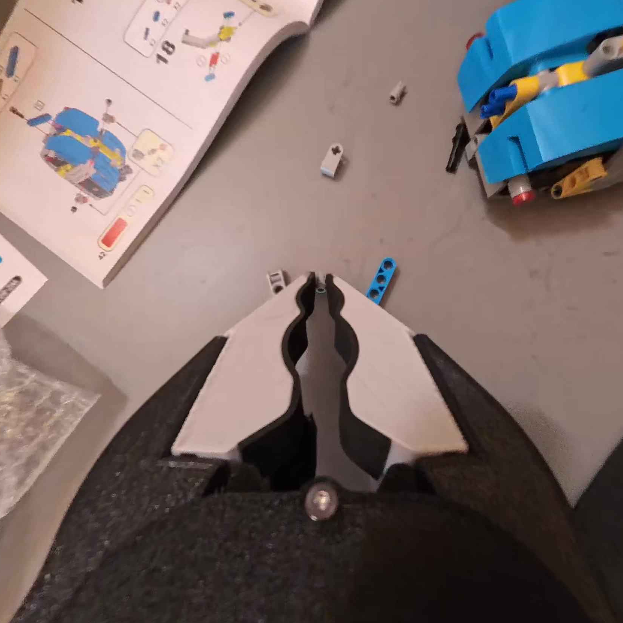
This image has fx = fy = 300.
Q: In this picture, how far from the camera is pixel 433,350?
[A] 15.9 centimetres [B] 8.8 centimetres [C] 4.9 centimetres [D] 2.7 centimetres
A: [B]
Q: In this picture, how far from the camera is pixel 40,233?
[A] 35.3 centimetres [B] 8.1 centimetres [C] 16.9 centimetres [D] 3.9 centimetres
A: [C]
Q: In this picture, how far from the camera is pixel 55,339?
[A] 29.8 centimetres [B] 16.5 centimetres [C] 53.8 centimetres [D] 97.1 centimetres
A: [B]
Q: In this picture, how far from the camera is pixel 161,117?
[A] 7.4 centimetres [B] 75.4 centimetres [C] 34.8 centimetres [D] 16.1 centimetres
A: [D]
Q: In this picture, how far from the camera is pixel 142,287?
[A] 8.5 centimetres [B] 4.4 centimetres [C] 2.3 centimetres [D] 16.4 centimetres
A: [D]
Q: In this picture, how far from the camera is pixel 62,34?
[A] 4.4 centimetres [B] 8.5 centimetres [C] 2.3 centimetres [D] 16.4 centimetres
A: [D]
